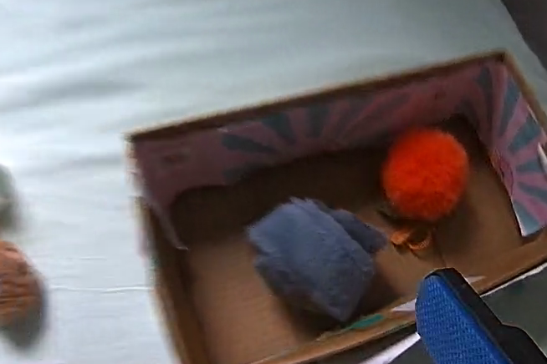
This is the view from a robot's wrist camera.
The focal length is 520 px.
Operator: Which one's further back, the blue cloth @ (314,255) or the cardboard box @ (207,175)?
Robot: the cardboard box
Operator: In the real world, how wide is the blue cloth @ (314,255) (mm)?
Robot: approx. 93 millimeters
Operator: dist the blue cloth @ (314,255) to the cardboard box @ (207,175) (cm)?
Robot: approx. 10.9 centimeters
